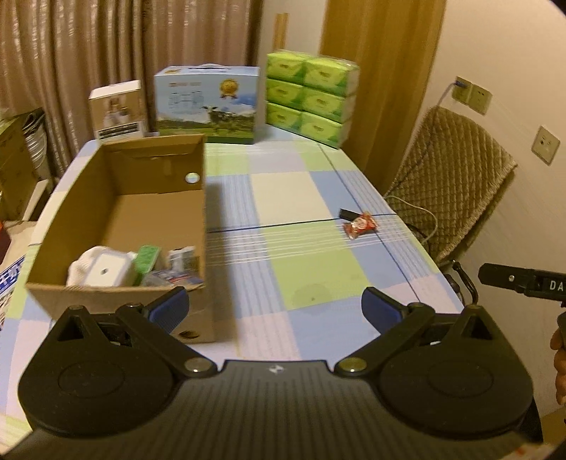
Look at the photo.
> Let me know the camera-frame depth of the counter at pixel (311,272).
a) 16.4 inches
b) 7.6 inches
a
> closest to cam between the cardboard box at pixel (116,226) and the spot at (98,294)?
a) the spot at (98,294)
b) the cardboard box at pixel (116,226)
a
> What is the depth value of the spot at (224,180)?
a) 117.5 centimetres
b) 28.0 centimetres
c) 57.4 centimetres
c
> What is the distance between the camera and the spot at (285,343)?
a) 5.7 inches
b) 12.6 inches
b
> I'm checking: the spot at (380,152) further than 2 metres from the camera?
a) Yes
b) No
b
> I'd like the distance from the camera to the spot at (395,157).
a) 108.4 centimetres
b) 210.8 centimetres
a
